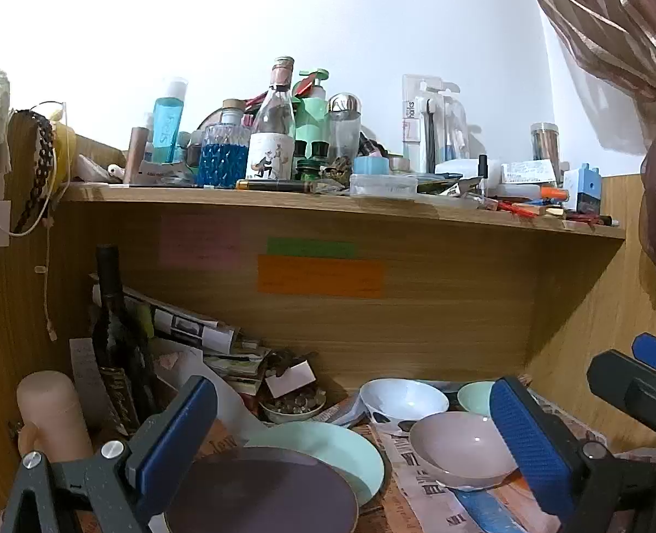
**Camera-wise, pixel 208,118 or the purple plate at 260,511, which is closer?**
purple plate at 260,511

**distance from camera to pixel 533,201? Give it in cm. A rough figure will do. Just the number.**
36

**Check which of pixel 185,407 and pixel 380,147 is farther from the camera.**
pixel 380,147

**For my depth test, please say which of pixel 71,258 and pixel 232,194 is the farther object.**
pixel 71,258

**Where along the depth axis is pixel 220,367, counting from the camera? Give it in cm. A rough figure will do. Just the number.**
42

